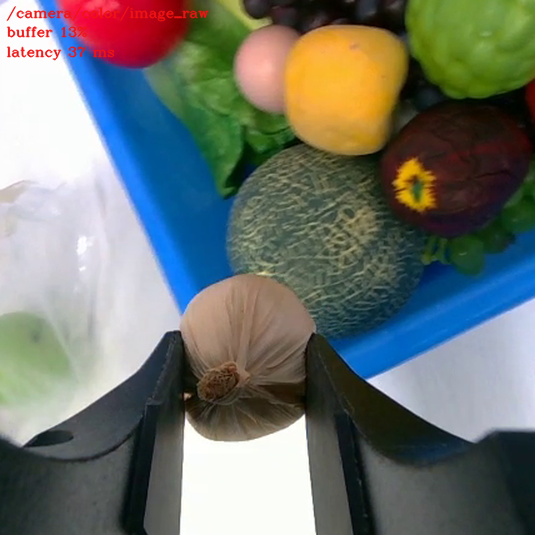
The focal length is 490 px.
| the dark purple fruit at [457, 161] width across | 7 cm |
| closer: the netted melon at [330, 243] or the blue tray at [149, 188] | the netted melon |
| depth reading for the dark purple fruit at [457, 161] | 21 cm |
